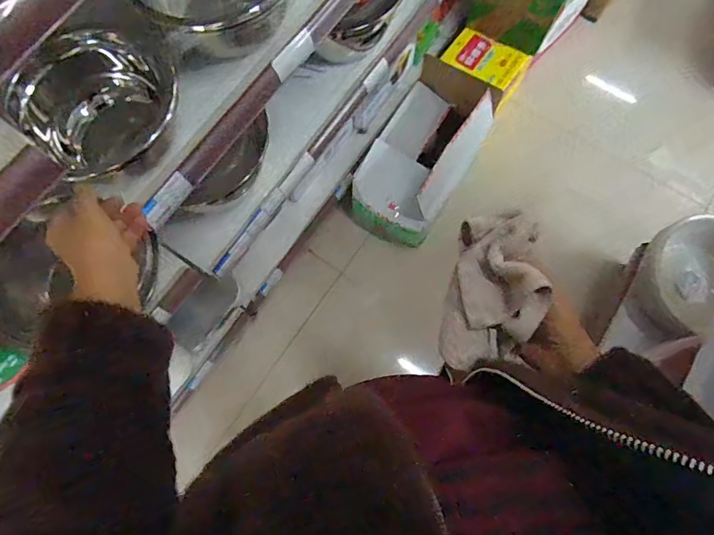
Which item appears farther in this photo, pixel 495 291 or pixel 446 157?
pixel 446 157

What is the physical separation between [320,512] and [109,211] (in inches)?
14.82

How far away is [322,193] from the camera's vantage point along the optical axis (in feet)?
4.29

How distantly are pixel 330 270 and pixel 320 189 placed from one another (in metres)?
0.23

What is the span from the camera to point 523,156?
216.9 cm

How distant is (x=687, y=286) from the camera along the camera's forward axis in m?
1.09

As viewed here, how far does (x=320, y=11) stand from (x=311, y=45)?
5.5 centimetres

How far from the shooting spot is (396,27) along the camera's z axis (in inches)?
40.72

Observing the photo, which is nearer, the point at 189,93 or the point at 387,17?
the point at 189,93

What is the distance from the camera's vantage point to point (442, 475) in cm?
40.8

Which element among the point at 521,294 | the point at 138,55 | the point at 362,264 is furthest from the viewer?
the point at 362,264

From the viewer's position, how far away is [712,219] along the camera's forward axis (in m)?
1.07

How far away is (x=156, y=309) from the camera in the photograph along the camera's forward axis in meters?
0.78

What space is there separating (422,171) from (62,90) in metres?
0.90

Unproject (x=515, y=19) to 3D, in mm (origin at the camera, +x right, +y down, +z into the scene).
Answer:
(425, -664, 1269)

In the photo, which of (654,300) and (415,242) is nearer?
(654,300)

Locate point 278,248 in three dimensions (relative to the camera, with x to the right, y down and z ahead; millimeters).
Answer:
(-206, -50, 1236)

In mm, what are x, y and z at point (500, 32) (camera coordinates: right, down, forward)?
(401, -658, 1326)

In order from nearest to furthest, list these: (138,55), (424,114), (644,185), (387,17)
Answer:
(138,55) → (387,17) → (424,114) → (644,185)

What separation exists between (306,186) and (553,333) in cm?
95.1

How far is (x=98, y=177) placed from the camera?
576 millimetres

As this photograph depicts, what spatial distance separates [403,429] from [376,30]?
33.75 inches

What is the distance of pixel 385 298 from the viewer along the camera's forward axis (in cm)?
139.7
